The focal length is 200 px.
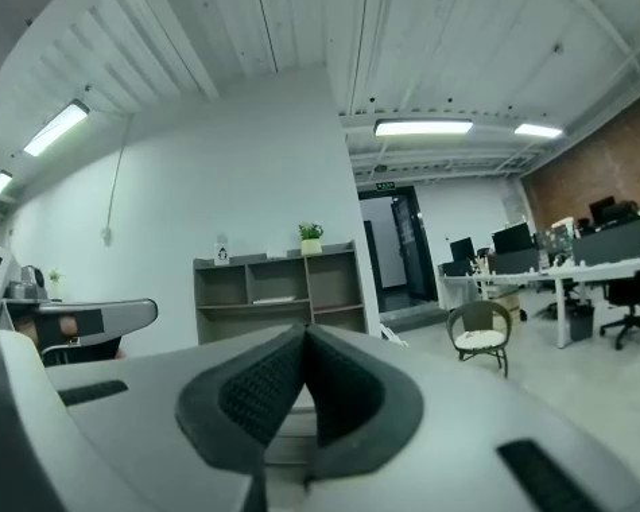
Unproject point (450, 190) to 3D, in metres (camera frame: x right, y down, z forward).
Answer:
(2.786, -1.304, 3.793)

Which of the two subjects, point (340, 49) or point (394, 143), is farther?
point (394, 143)

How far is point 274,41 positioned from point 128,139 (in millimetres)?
1590

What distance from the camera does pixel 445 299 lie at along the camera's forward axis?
3.610m

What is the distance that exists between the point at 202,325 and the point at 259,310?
0.325m

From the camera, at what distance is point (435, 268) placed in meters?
3.656

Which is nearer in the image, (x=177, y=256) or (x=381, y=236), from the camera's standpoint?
(x=177, y=256)

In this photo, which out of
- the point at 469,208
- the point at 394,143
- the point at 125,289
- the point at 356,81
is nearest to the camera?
the point at 125,289

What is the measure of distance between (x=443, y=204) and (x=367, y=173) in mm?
1906

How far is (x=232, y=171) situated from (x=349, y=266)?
0.939 metres

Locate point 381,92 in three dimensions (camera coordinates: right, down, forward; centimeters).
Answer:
(68.3, -167.8, 168.8)

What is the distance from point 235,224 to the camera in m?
1.133

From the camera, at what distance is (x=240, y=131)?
1205 mm

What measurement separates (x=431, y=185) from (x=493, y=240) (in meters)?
2.029

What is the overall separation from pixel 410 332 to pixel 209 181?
3468 millimetres

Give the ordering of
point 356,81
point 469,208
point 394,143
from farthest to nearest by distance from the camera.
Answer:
1. point 469,208
2. point 394,143
3. point 356,81

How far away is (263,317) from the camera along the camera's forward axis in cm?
108.5

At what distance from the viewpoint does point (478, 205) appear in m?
3.742

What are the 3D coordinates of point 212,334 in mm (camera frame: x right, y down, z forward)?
(-607, 468, 1060)

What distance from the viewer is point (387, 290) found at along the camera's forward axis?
13.529 feet

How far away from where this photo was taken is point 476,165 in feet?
11.460

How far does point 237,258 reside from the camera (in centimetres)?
111.5

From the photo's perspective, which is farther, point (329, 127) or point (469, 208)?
point (469, 208)
